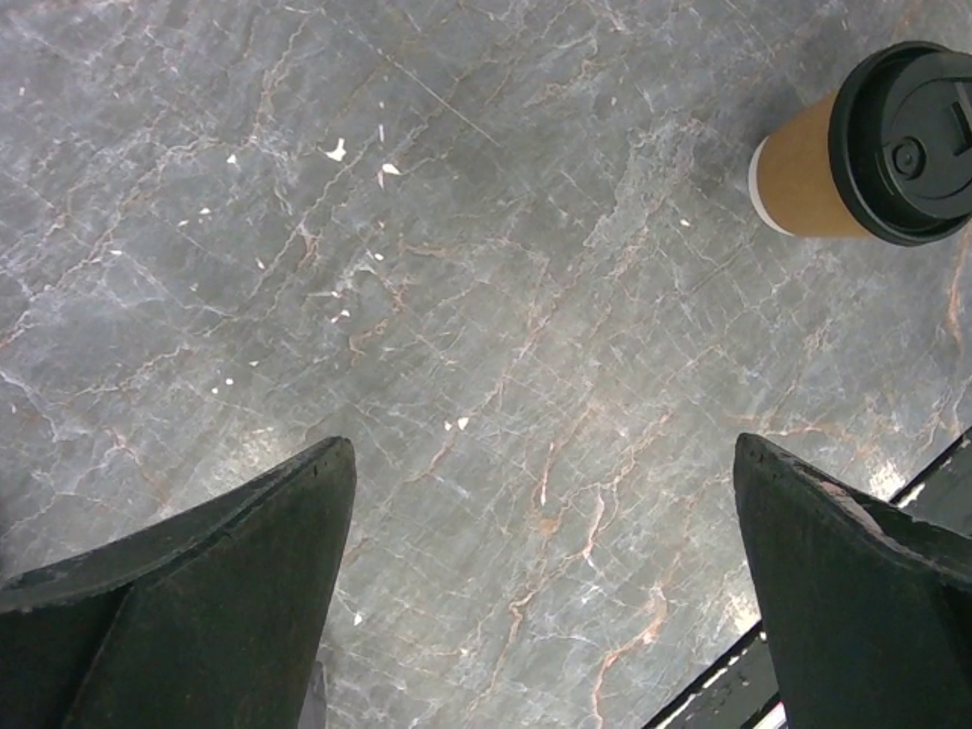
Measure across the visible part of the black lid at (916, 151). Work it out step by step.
True size ≈ 8.1 cm
Opposite edges: (889, 240), (947, 51)
Size in the image = √((947 − 889)² + (240 − 51)²) = 198 px
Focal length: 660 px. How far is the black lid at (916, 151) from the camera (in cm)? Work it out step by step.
Distance from the camera = focal length × true size ÷ size in the image = 660 × 8.1 ÷ 198 = 27.0 cm
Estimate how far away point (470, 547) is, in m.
0.34
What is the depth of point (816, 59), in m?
0.38
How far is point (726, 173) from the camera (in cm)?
36.7
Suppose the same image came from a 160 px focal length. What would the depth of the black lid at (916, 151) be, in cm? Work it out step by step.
Distance from the camera = focal length × true size ÷ size in the image = 160 × 8.1 ÷ 198 = 6.5 cm
